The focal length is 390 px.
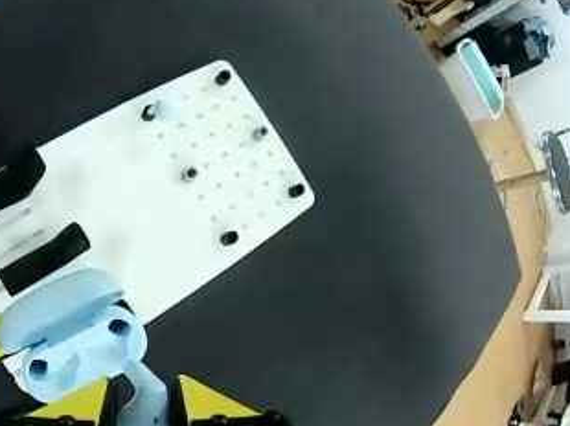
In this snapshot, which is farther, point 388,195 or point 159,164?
point 388,195

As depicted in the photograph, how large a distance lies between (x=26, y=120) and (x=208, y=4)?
221 millimetres

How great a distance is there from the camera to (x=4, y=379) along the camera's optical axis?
0.674ft

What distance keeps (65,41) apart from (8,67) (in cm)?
5.6

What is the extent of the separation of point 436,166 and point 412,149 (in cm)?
5.1

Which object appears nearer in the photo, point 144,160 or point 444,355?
point 144,160

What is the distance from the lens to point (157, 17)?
1.073 feet

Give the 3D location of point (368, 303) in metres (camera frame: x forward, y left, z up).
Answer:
(0.392, -0.090, -0.090)

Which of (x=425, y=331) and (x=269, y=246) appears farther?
(x=425, y=331)

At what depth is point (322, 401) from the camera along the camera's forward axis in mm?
348

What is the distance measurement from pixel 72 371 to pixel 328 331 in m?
0.28

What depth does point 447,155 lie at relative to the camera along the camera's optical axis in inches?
20.42

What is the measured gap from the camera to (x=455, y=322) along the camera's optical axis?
1.556 feet

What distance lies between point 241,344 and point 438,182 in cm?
33.7

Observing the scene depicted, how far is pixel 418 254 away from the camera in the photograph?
446mm

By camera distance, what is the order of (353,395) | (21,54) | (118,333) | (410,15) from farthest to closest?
(410,15) > (353,395) > (21,54) > (118,333)

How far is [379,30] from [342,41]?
0.09 meters

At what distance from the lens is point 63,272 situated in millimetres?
239

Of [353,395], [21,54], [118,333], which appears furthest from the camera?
[353,395]

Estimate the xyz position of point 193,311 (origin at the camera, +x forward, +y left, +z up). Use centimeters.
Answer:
(29.4, 7.0, -7.8)

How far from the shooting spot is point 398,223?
0.43m

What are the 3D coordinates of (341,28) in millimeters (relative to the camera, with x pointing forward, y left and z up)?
(455, -86, 230)

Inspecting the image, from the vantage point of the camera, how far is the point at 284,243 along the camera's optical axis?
0.35 meters
